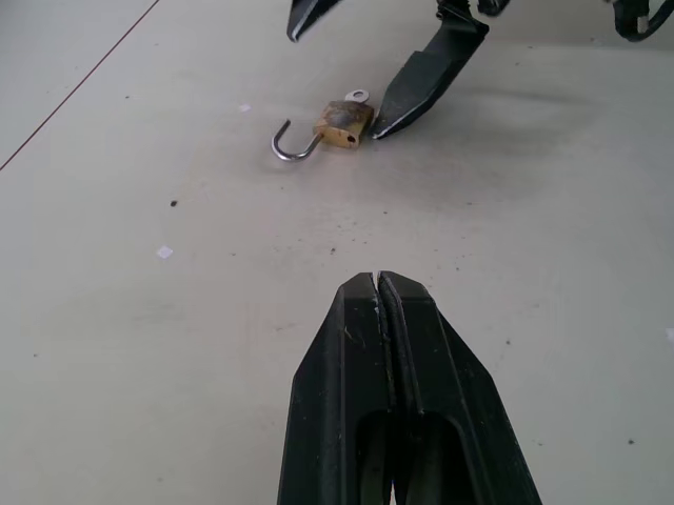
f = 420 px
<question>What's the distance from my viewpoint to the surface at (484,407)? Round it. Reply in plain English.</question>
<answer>0.06 meters, roughly.</answer>
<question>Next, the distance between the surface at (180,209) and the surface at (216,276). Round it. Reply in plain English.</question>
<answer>It comes to 0.04 meters.</answer>
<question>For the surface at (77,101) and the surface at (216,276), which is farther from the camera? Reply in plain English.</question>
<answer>The surface at (77,101) is more distant.</answer>
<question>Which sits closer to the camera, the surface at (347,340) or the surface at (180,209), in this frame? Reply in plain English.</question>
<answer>Should be the surface at (347,340).</answer>
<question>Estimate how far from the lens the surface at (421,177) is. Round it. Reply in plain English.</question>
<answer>Looks like 0.18 meters.</answer>
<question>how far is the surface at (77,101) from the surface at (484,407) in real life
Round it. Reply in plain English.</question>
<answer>Approximately 0.25 meters.</answer>
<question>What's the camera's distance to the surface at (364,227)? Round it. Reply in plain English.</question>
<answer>It's about 0.17 meters away.</answer>
